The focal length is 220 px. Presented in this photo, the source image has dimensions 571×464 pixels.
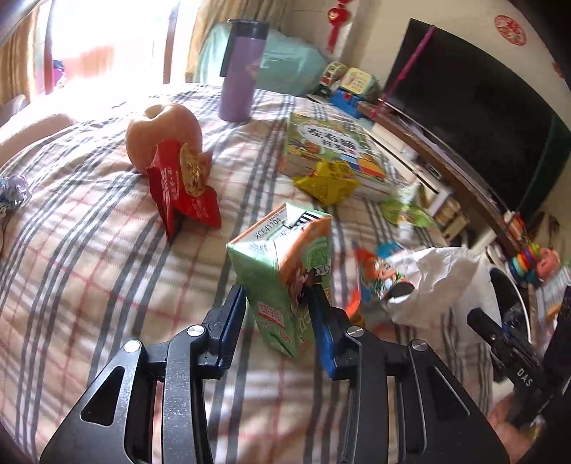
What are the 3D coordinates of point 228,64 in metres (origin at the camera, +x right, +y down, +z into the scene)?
(-0.075, -0.278, 0.273)

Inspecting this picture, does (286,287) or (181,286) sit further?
(181,286)

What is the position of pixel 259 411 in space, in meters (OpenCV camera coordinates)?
(-0.010, 0.111, 0.107)

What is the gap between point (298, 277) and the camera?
10.2cm

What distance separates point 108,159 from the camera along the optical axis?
0.215m

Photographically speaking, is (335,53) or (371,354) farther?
(335,53)

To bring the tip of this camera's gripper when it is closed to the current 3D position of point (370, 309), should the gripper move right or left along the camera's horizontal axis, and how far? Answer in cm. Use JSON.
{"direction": "right", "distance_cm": 7.0}

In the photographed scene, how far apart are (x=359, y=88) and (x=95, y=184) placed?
1569mm

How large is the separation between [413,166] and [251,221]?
3.819ft

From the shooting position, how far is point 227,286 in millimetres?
160

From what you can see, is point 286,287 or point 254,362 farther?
point 254,362

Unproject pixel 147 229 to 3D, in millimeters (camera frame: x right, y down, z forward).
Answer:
(-112, -5, 171)

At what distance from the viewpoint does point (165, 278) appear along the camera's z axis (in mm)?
150

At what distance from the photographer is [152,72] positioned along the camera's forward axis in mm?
1704

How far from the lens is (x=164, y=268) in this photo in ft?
0.505

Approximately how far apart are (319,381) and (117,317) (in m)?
0.149

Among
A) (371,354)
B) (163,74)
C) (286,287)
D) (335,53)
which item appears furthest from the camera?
(163,74)

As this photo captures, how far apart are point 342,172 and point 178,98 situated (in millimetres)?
405

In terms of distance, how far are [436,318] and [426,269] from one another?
10.6 cm

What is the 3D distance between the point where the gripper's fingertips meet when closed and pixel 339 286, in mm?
77

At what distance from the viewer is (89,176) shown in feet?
0.620

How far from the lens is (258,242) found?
0.102m

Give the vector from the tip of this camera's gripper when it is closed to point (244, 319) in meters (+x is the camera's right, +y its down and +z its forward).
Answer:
(-0.021, 0.025, 0.017)

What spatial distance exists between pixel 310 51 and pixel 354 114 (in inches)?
26.81

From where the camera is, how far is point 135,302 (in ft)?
0.428

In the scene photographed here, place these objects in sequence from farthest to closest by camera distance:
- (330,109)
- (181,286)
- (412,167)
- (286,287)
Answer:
(412,167)
(330,109)
(181,286)
(286,287)

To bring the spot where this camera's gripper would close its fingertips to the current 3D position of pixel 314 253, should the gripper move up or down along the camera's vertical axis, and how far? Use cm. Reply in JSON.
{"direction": "up", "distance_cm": 2.6}
